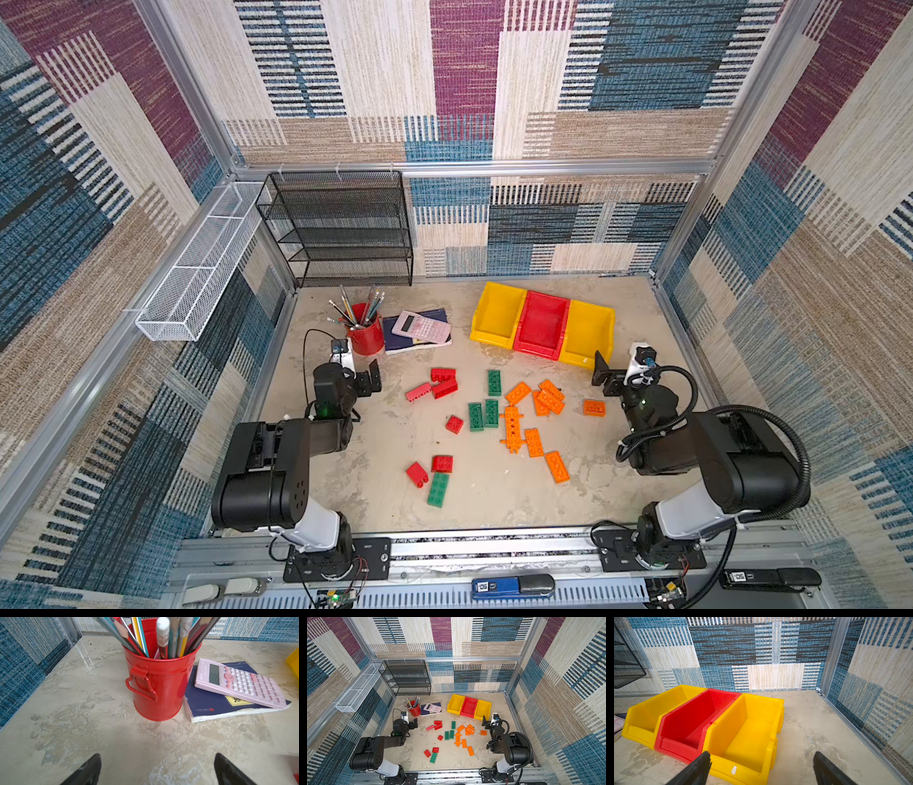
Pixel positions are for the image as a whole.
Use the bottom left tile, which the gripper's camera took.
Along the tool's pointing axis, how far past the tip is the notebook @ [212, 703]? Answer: around 10.5 centimeters
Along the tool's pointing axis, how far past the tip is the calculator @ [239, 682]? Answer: around 13.6 centimeters
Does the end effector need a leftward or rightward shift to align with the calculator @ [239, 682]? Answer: right
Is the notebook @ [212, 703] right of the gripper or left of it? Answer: right
